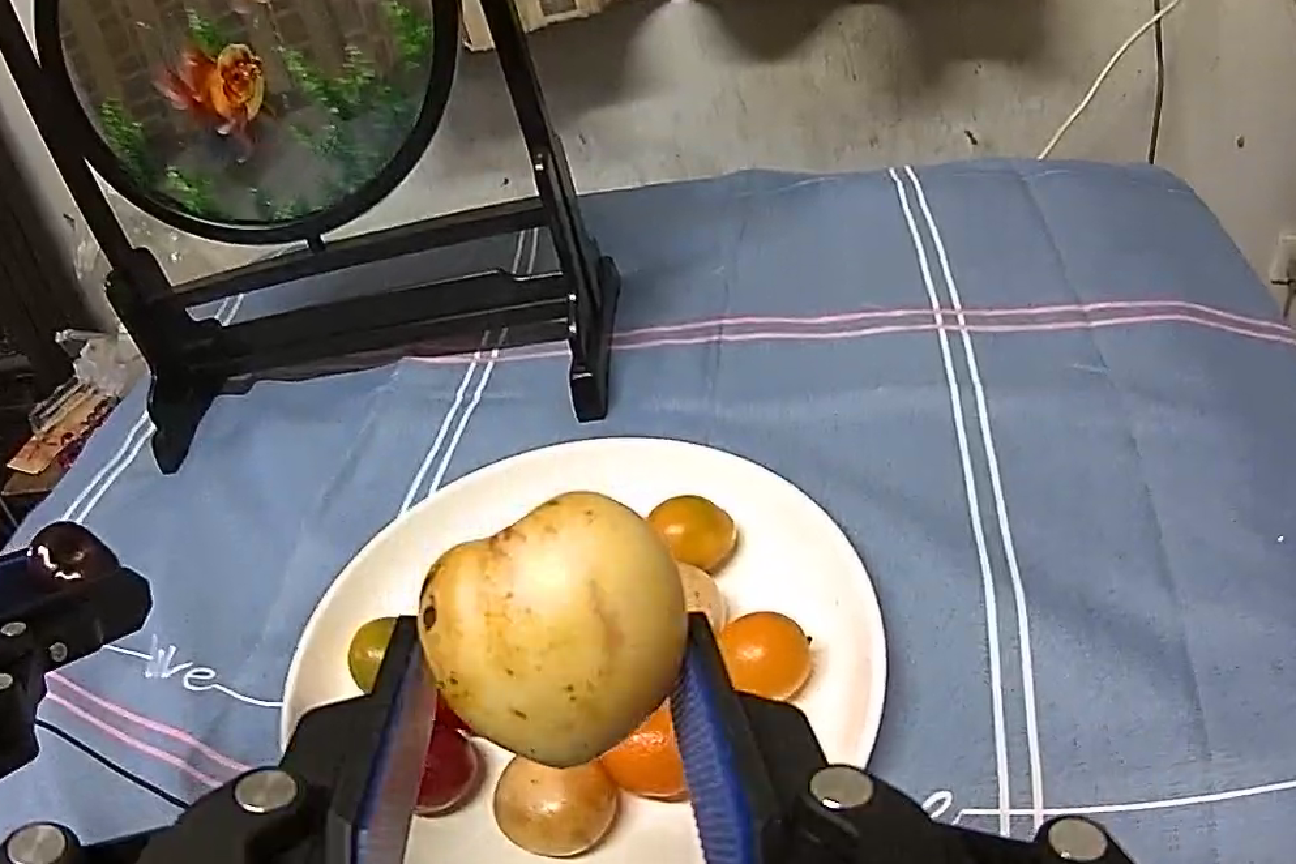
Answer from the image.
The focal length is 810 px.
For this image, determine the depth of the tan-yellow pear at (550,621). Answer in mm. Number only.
99

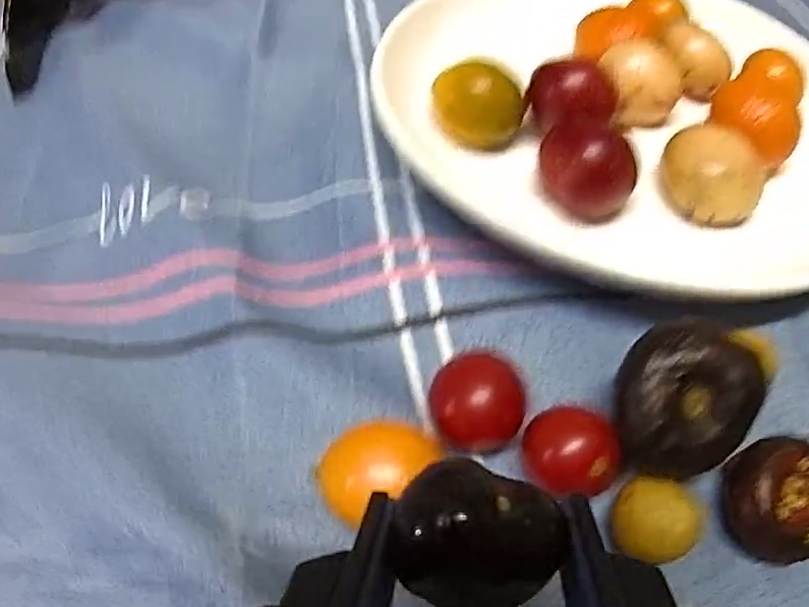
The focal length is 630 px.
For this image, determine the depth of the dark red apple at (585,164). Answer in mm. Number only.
222

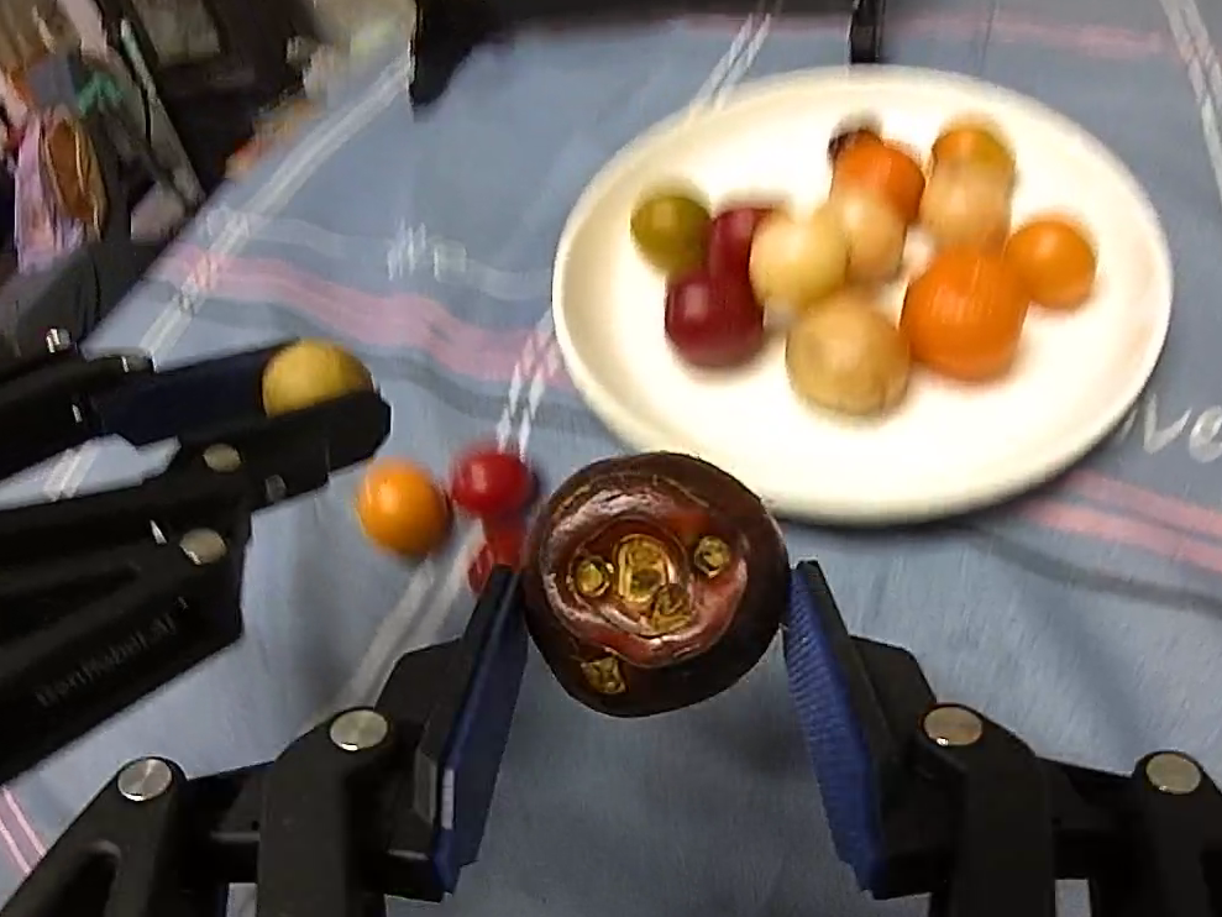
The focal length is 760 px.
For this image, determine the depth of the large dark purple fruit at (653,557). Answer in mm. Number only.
111

